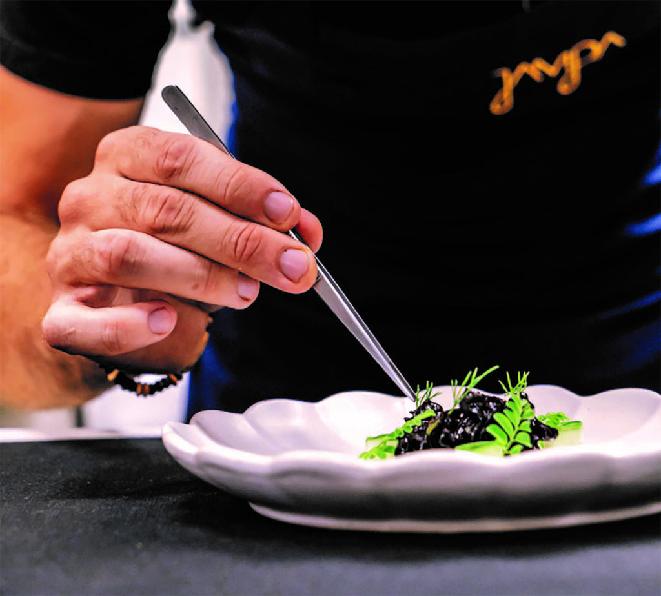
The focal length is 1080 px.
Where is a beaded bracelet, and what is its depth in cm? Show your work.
Location: (141, 386)
Edge pixels: (108, 378), (175, 384)
Apparent span = √((175 − 108)² + (384 − 378)²) = 67 px
True span ≈ 3.1 cm
Distance from the camera = focal length × true span ÷ apparent span = 1080 × 3.1 ÷ 67 = 50.0 cm
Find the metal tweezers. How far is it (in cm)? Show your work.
Location: (322, 275)
Edge pixels: (168, 85), (414, 400)
Apparent span = √((414 − 168)² + (400 − 85)²) = 400 px
True span ≈ 15.6 cm
Distance from the camera = focal length × true span ÷ apparent span = 1080 × 15.6 ÷ 400 = 42.1 cm
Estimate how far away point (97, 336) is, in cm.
44.1
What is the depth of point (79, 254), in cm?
44.4
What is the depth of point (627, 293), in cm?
54.6
